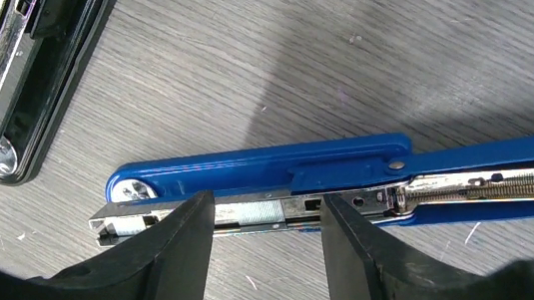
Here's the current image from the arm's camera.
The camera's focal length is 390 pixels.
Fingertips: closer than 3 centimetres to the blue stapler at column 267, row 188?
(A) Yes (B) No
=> A
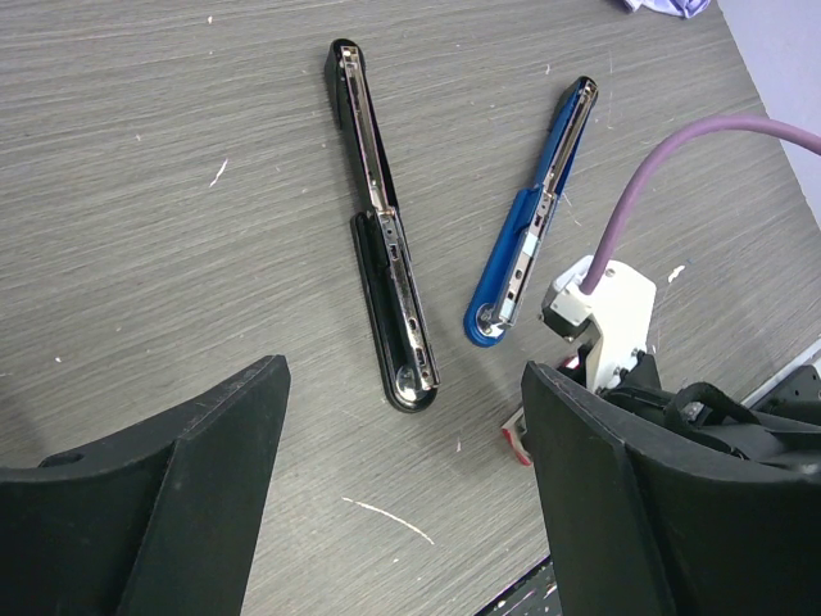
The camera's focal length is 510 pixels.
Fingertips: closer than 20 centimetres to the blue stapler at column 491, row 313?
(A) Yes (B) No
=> B
